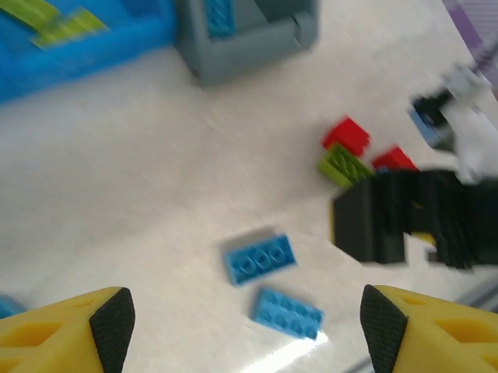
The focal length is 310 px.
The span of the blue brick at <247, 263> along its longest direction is 2.6 inches.
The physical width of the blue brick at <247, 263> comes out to 1.2 inches.
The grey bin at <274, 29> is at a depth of 12.4 inches.
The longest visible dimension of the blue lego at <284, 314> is 2.6 inches.
